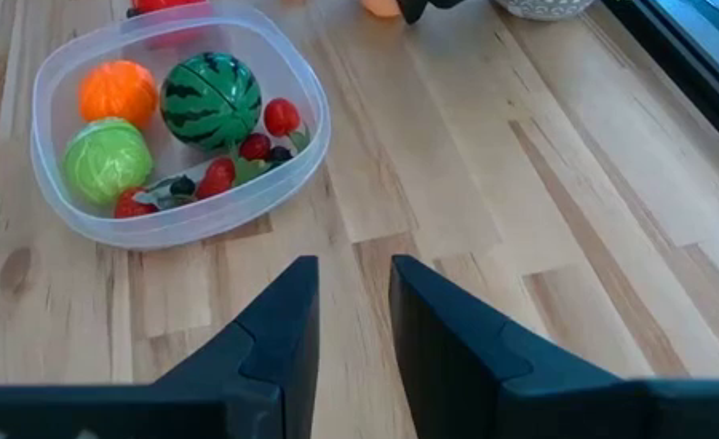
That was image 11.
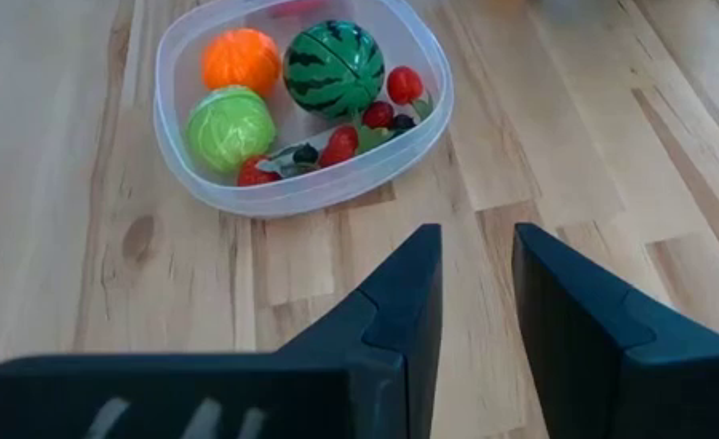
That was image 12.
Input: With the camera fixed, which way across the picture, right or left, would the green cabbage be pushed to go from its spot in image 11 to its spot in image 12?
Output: Right.
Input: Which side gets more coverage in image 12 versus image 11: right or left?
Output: Left.
